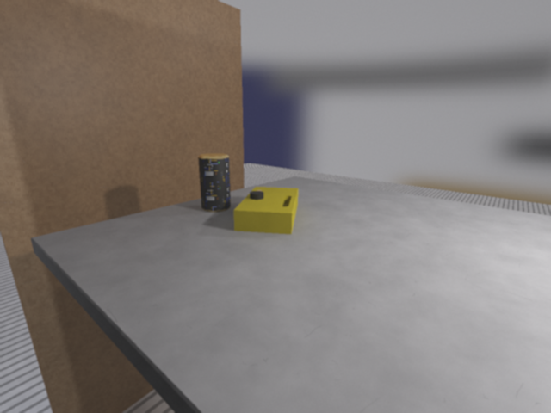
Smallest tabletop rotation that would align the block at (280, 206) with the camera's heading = 7 deg
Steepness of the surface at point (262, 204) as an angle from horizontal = 0 deg
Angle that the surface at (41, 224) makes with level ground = 90 deg
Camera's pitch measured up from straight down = 73 deg
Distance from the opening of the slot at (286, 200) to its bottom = 0.018 metres
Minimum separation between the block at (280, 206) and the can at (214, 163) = 0.045 metres
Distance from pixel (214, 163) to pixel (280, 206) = 0.171 metres
